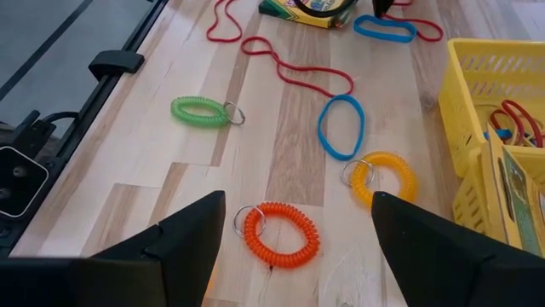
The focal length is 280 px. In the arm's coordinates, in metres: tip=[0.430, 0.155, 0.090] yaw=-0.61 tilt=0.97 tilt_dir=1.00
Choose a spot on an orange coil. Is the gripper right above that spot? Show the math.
Orange coil: at (280, 234)
Where the gripper would land: (297, 263)
Error right in the picture ~ -0.012 m
Error up in the picture ~ 0.021 m
Picture right, in the arm's axes = (cos(yaw), sin(yaw)) = (cos(-0.61), sin(-0.61)) = (0.820, -0.573)
Picture up, in the arm's axes = (-sin(yaw), cos(yaw)) = (0.573, 0.820)
Move = error right * picture right + error up * picture up = -0.012 * (0.820, -0.573) + 0.021 * (0.573, 0.820) = (0.002, 0.024) m
Goal = tip + move = (0.430, 0.155) + (0.002, 0.024) = (0.432, 0.179) m
Distance to move = sqrt(0.002**2 + 0.024**2) = 0.024 m
Lined up (within 0.02 m)? 0.024 >= 0.02, so no
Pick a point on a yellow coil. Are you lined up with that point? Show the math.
Yellow coil: at (385, 180)
Where the gripper would land: (297, 263)
Error right in the picture ~ 0.073 m
Error up in the picture ~ 0.063 m
Picture right, in the arm's axes = (cos(yaw), sin(yaw)) = (cos(-0.61), sin(-0.61)) = (0.820, -0.573)
Picture up, in the arm's axes = (-sin(yaw), cos(yaw)) = (0.573, 0.820)
Move = error right * picture right + error up * picture up = 0.073 * (0.820, -0.573) + 0.063 * (0.573, 0.820) = (0.096, 0.010) m
Goal = tip + move = (0.430, 0.155) + (0.096, 0.010) = (0.526, 0.165) m
Distance to move = sqrt(0.096**2 + 0.010**2) = 0.097 m
Lined up (within 0.02 m)? 0.097 >= 0.02, so no
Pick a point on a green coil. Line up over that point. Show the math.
Green coil: at (203, 112)
Where the gripper would land: (297, 263)
Error right in the picture ~ -0.086 m
Error up in the picture ~ 0.144 m
Picture right, in the arm's axes = (cos(yaw), sin(yaw)) = (cos(-0.61), sin(-0.61)) = (0.820, -0.573)
Picture up, in the arm's axes = (-sin(yaw), cos(yaw)) = (0.573, 0.820)
Move = error right * picture right + error up * picture up = -0.086 * (0.820, -0.573) + 0.144 * (0.573, 0.820) = (0.012, 0.167) m
Goal = tip + move = (0.430, 0.155) + (0.012, 0.167) = (0.442, 0.322) m
Distance to move = sqrt(0.012**2 + 0.167**2) = 0.167 m
Lined up before moving (within 0.02 m)? 0.167 >= 0.02, so no
